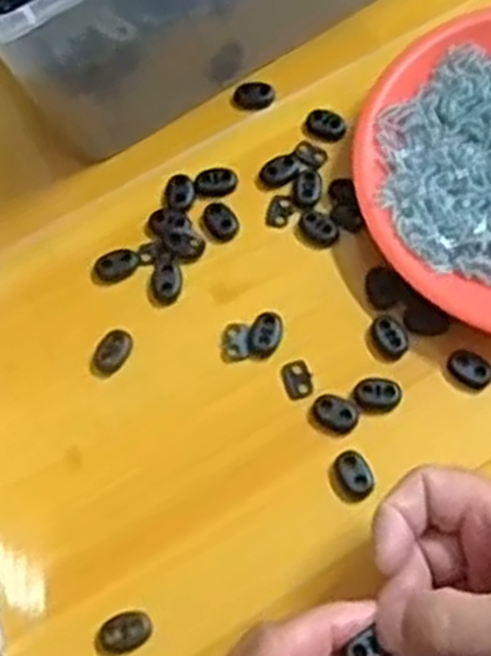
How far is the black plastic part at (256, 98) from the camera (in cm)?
55.3
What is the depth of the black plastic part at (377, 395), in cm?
47.0
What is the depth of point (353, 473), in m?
0.452
